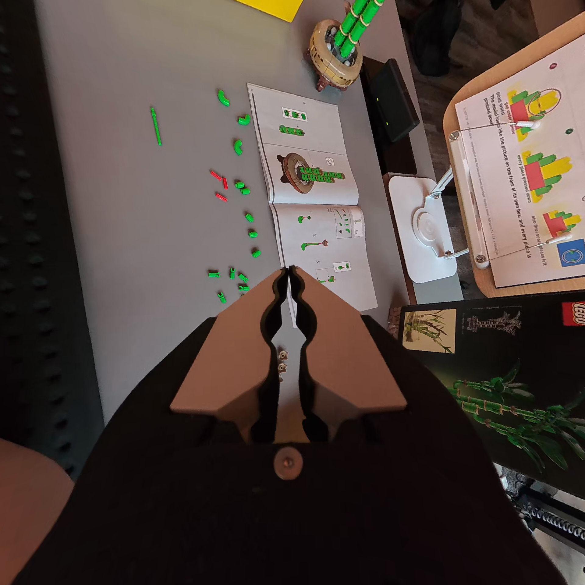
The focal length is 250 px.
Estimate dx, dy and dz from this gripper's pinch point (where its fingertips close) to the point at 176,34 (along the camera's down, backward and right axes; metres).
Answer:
(-0.349, -0.192, -0.161)

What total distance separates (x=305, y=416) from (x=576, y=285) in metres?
0.39

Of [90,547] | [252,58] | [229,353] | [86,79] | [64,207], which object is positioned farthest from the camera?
[252,58]

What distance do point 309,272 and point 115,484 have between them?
1.169 feet

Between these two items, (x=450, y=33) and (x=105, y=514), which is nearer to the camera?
(x=105, y=514)

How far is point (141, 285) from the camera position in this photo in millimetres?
289

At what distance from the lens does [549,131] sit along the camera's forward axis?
0.32m

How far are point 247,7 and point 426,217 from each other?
48.8 cm

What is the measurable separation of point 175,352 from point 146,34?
0.47 m

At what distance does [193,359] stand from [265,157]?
377mm

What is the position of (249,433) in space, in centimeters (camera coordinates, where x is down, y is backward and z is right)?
(18.0, -31.4, -5.4)

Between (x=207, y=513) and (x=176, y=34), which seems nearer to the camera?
(x=207, y=513)

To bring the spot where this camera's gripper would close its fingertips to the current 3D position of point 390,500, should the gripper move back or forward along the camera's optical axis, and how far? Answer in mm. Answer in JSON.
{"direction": "back", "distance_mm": 108}

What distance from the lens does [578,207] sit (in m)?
0.30

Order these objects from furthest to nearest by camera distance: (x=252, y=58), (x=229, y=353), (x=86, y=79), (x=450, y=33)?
(x=450, y=33) → (x=252, y=58) → (x=86, y=79) → (x=229, y=353)

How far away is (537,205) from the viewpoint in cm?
32.8

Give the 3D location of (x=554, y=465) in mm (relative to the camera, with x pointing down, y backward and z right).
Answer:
(165, -235, 251)

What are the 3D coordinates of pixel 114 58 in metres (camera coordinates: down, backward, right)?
(-0.293, -0.306, -0.223)

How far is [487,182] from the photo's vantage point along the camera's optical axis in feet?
1.17

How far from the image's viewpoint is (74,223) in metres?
0.27

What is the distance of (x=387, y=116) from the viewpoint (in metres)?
0.50

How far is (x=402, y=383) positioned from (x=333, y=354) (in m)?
0.02

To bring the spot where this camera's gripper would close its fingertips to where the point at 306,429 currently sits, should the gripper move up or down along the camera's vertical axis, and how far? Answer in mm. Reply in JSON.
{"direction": "down", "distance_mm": 211}

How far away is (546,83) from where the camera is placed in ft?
1.03

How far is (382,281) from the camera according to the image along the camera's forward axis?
0.46 meters

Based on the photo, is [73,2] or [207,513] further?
[73,2]

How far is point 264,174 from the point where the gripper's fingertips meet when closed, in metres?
0.28
